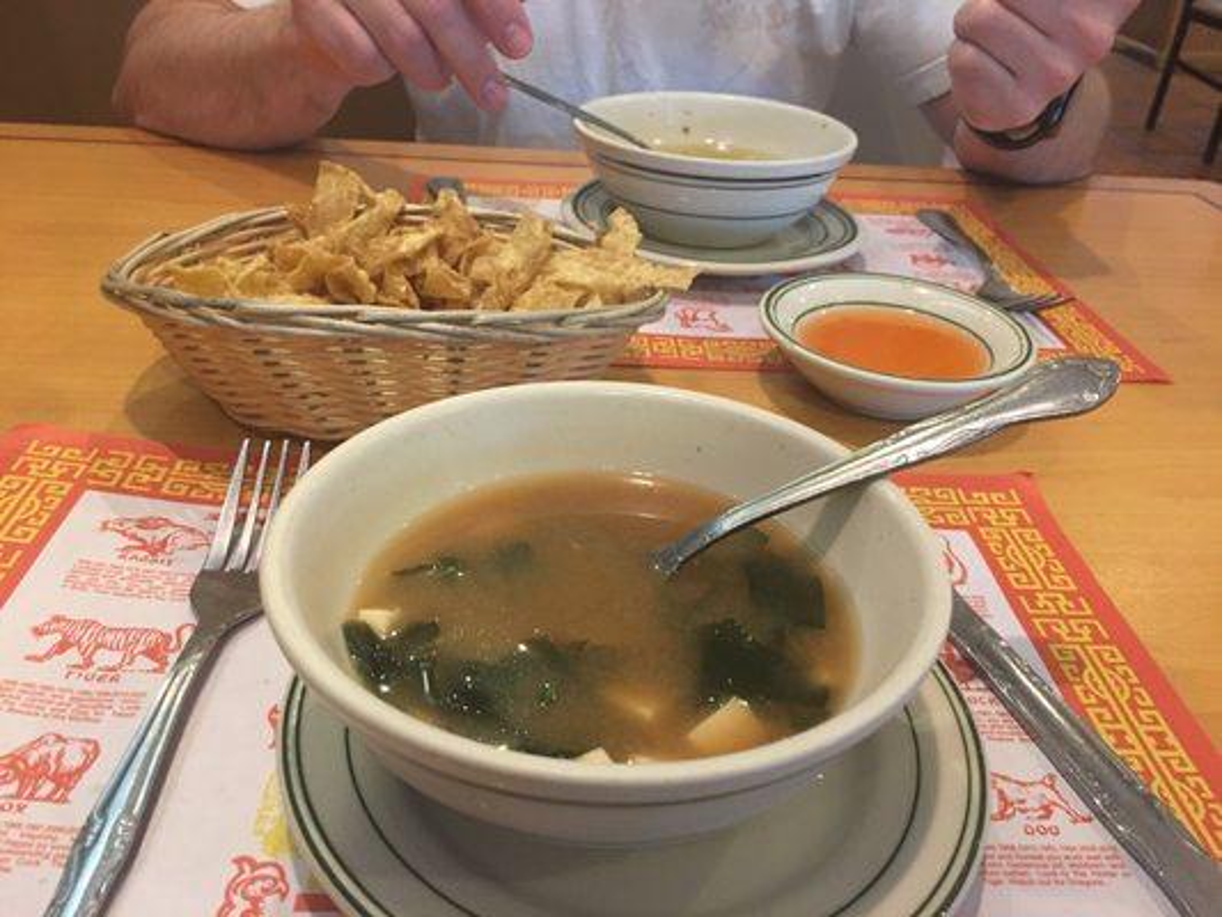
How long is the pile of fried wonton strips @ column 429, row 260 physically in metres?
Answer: 0.175 m.
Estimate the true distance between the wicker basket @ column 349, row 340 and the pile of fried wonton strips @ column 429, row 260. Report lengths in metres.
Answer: 0.065 m.
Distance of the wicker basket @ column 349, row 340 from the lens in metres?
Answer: 0.515 m.
